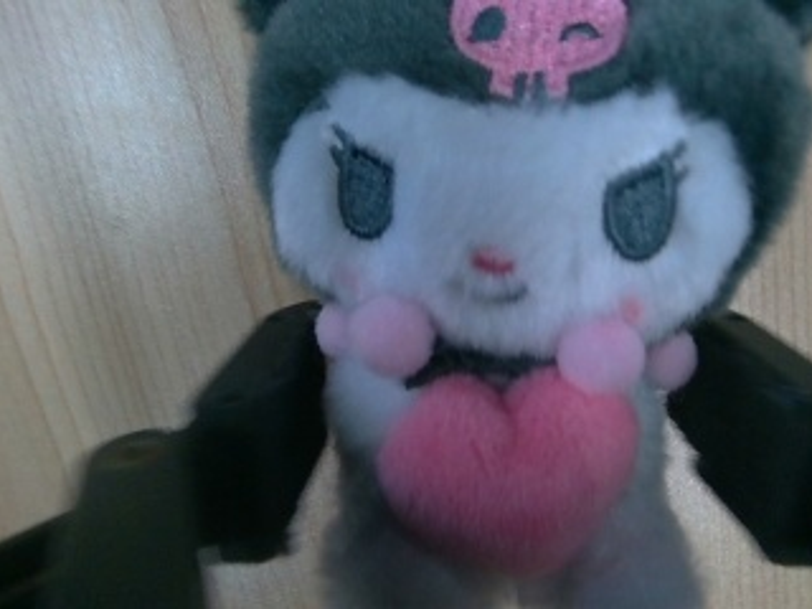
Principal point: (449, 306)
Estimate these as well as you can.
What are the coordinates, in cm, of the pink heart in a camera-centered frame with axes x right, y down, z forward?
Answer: (0.6, 1.6, 5.4)
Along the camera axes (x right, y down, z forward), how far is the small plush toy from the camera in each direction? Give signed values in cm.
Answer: (0.8, -1.5, 5.4)
